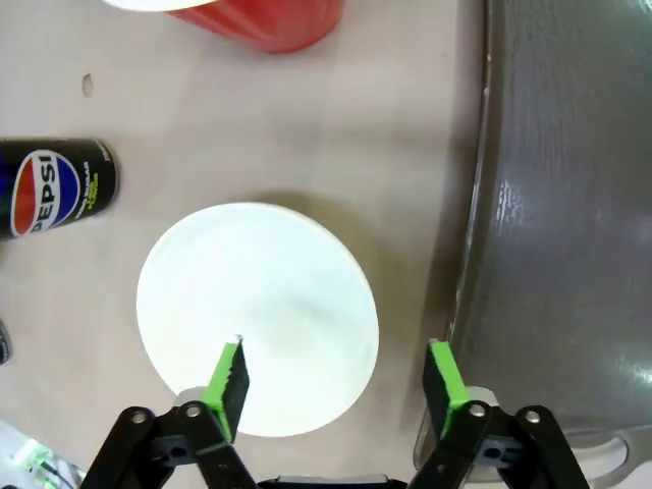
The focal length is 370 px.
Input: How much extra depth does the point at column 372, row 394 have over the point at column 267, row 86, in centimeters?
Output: 3.3cm.
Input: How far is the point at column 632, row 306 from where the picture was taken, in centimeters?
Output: 17.5cm.
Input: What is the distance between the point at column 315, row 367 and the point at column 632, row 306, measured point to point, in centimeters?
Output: 19.7cm.
